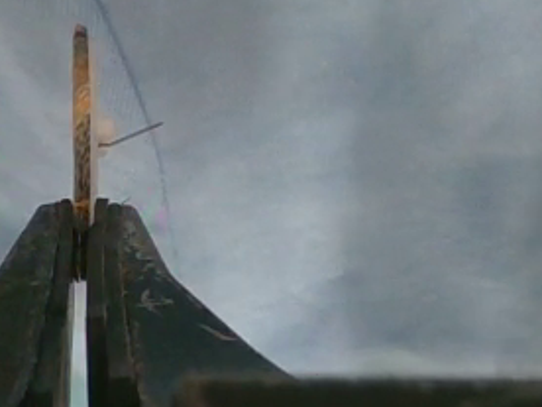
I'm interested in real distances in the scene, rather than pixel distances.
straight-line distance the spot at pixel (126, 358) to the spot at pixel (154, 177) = 0.11 meters
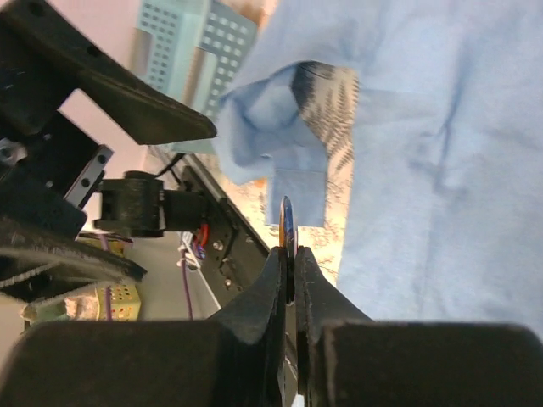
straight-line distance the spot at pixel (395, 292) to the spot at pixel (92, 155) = 0.25 meters
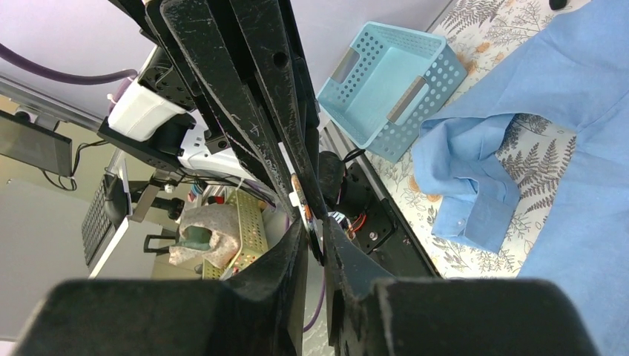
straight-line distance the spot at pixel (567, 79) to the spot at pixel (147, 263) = 2.46 meters
